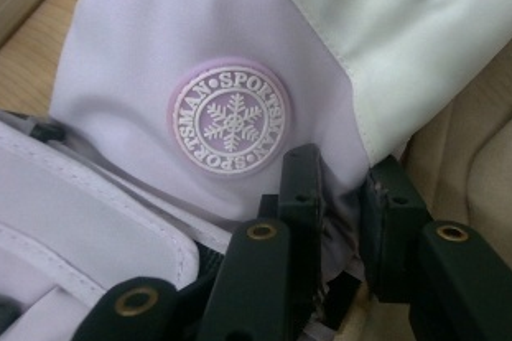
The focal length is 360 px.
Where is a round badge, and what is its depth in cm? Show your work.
Position in the image: (229, 106)
Opposite edges: (229, 60), (229, 175)
Size in pixels = 175 − 60 = 115 px
True size ≈ 2.8 cm
Distance = focal length × true size / size in pixels = 360 × 2.8 / 115 = 8.8 cm
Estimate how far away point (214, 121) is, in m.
0.088
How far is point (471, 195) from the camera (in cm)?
11.2
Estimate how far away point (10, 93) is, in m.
0.196
